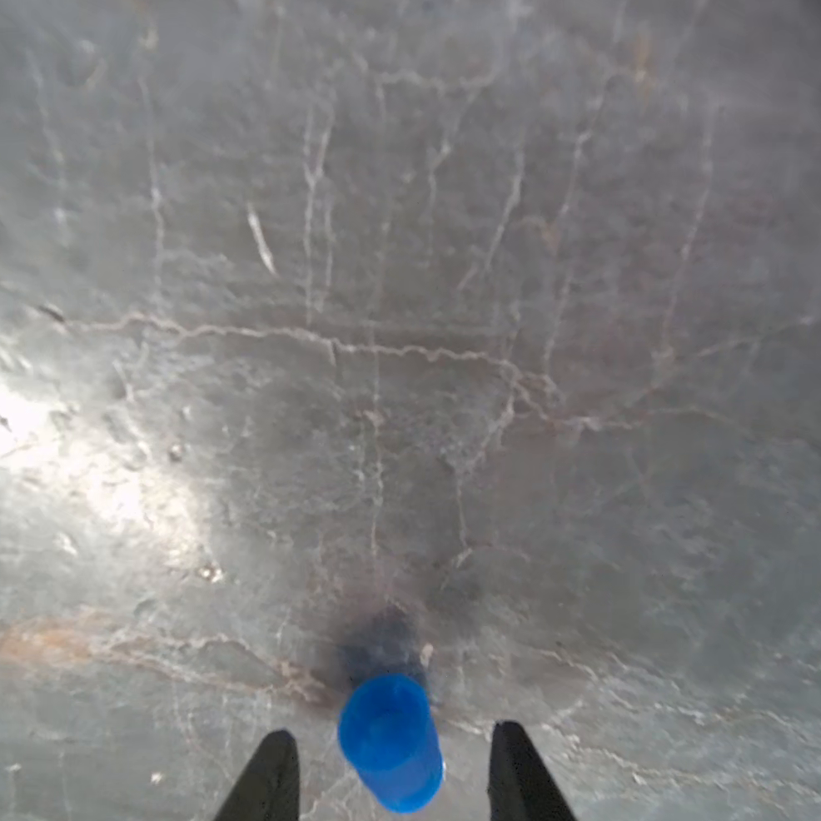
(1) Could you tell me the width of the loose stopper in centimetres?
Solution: 1.7 cm, roughly.
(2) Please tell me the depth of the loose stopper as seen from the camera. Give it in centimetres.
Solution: Somewhere near 9.5 cm.
